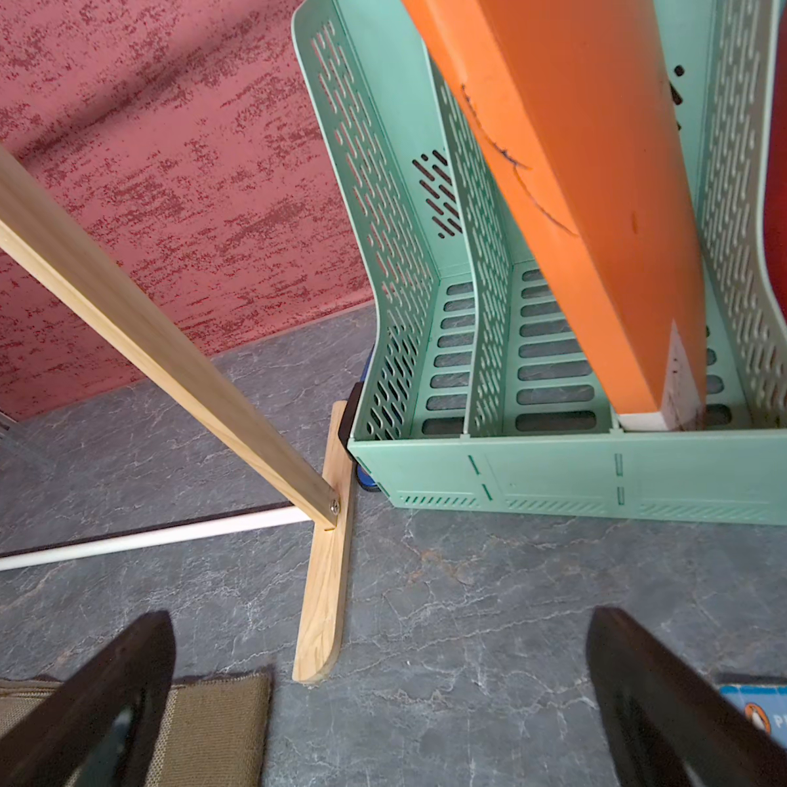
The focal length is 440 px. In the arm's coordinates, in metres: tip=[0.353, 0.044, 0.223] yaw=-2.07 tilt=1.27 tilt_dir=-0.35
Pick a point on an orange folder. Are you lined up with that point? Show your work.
Orange folder: at (554, 69)
Going straight down, the gripper lands at: (544, 763)
Error right in the image ≈ 0.082 m
Error up in the image ≈ 0.150 m
Image right, in the arm's axes = (cos(yaw), sin(yaw)) = (cos(-2.07), sin(-2.07)) = (-0.479, -0.878)
Image up, in the arm's axes = (-sin(yaw), cos(yaw)) = (0.878, -0.479)
Move = error right × image right + error up × image up = 0.082 × (-0.479, -0.878) + 0.150 × (0.878, -0.479) = (0.092, -0.144) m
New position = tip + move = (0.353, 0.044) + (0.092, -0.144) = (0.445, -0.100) m
Distance to move = √(0.092² + (-0.144)²) = 0.171 m
Lined up (within 0.02 m)? 0.171 ≥ 0.02, so no
